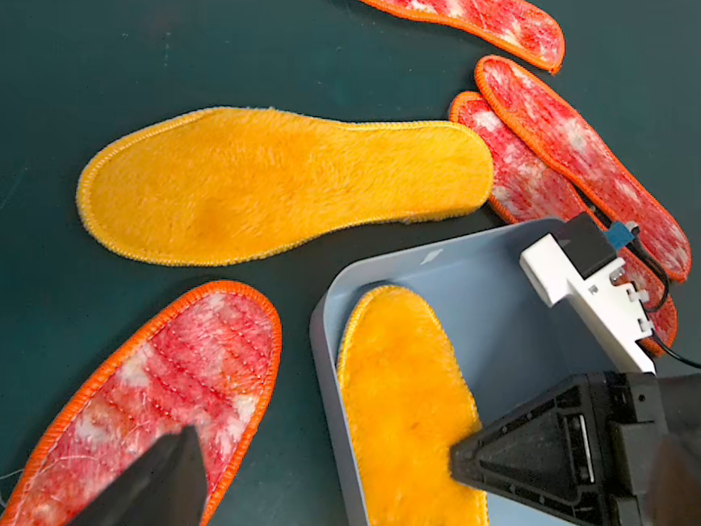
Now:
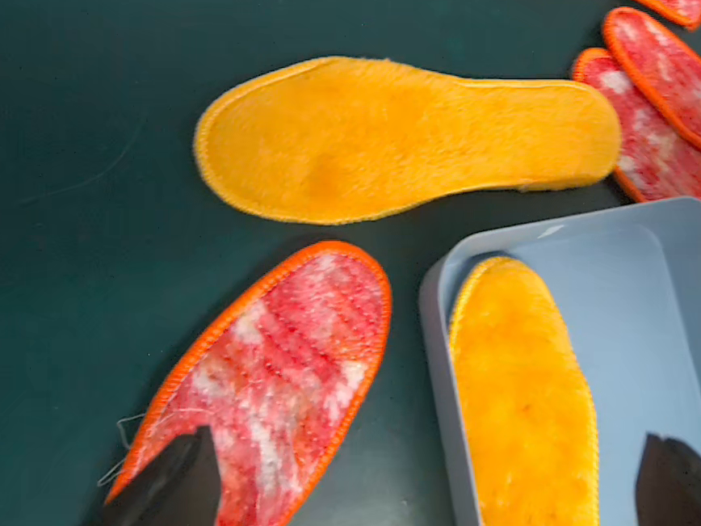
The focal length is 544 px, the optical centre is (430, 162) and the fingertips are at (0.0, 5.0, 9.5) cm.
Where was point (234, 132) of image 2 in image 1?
[118, 182]
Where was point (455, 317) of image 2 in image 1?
[343, 346]
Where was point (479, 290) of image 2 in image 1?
[366, 318]
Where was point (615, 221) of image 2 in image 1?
[491, 245]
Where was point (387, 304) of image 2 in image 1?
[277, 337]
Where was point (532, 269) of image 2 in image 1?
[417, 294]
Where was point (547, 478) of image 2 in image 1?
[435, 491]
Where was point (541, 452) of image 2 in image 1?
[429, 466]
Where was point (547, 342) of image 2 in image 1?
[433, 362]
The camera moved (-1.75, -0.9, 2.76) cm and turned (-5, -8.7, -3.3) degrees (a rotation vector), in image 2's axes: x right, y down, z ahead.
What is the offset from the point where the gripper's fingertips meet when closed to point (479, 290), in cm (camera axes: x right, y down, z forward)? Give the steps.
Same point in image 1: (366, 318)
Lens distortion: small
Without the rotation = (366, 318) rotated by (5, 8.7, 3.3) degrees = (442, 265)
Disparity in x = 442 - 479 = -37 px
Pixels from centre = 442 - 430 = 12 px
Depth = (focal length * move right - pixels from centre * move ahead) / disparity = (544 * (-1.75) - 12 * 2.76) / (-37) = (-952 - 33.12) / (-37) = -985.12 / (-37) = 26.6 cm
Right of the camera ≈ 2.4 cm
Down from the camera ≈ 5.9 cm
Offset = (right, down, depth) - fingertips = (2.4, 5.9, 26.6) - (0.0, 5.0, 9.5) = (2.4, 0.9, 17.1) cm
Would closing now pinch that exact spot? no
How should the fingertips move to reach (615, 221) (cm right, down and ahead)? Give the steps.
Same point in image 1: (491, 245)
Lens distortion: small
Without the rotation = (491, 245) rotated by (5, 8.7, 3.3) degrees = (572, 204)
Disparity in x = 572 - 615 = -43 px
Pixels from centre = 572 - 430 = 142 px
Depth = (focal length * move right - pixels from centre * move ahead) / disparity = (544 * (-1.75) - 142 * 2.76) / (-43) = (-952 - 391.92) / (-43) = -1343.92 / (-43) = 31.3 cm
Right of the camera ≈ 10.6 cm
Down from the camera ≈ 3.2 cm
Offset = (right, down, depth) - fingertips = (10.6, 3.2, 31.3) - (0.0, 5.0, 9.5) = (10.6, -1.8, 21.8) cm
Would closing now pinch that exact spot? no
